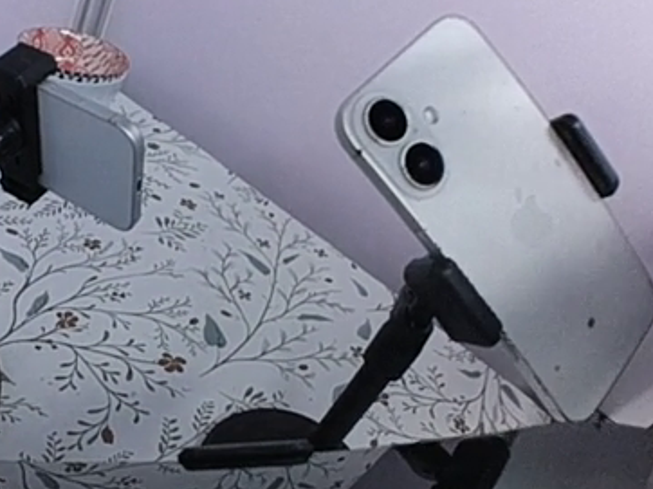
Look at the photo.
In camera coordinates, point <417, 410> has a depth of 0.47 m.
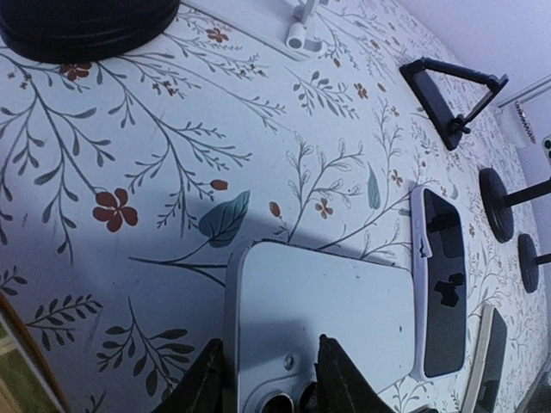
In camera coordinates, point <231, 126> has a depth of 0.15 m.
